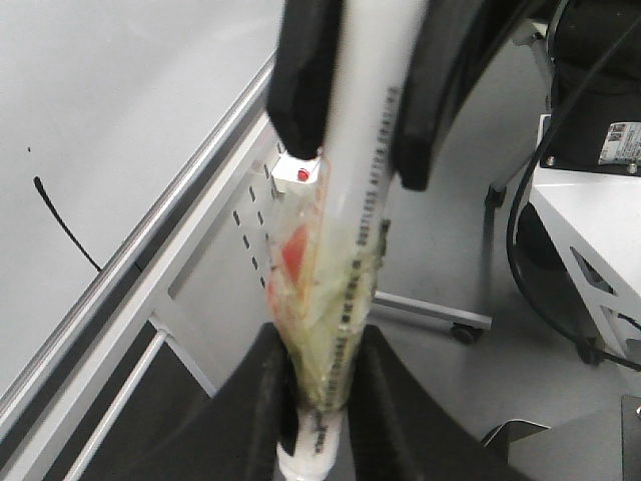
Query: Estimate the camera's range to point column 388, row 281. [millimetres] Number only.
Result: 1318
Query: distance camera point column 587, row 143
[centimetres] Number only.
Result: 48.3
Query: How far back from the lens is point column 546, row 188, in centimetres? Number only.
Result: 50.7
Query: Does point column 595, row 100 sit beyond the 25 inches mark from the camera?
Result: No
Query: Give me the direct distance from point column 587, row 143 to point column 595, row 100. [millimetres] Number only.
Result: 51
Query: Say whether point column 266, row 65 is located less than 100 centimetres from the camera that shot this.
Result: Yes
